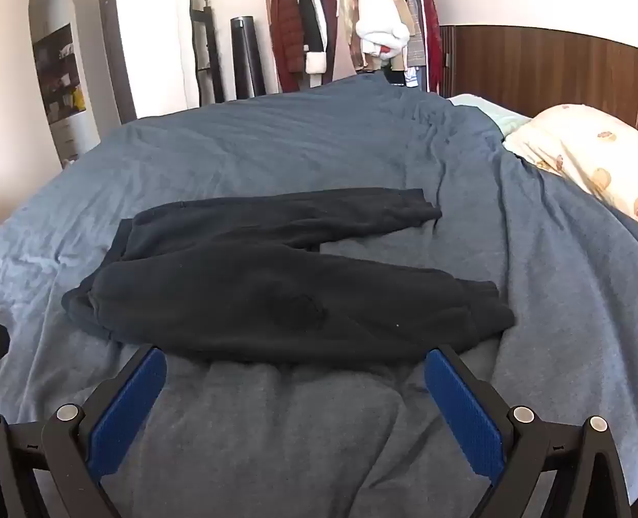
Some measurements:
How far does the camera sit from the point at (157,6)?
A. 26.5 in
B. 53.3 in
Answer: B
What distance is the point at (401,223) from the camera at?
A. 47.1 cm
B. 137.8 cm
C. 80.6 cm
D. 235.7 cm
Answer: A
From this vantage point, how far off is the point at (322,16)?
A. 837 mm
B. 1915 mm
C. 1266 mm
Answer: C
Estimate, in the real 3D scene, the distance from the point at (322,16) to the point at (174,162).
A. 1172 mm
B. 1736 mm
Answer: A
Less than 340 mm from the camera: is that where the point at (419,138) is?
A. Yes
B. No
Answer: B
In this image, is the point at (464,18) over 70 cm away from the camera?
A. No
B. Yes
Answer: B
